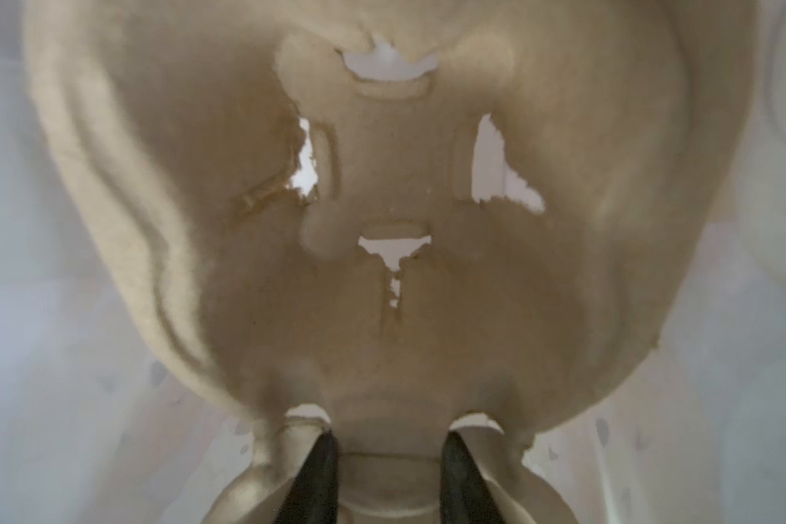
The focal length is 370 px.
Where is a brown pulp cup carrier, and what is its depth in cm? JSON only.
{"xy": [271, 307], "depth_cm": 10.2}
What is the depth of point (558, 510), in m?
0.091
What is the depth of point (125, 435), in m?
0.215
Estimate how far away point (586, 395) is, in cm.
8.7
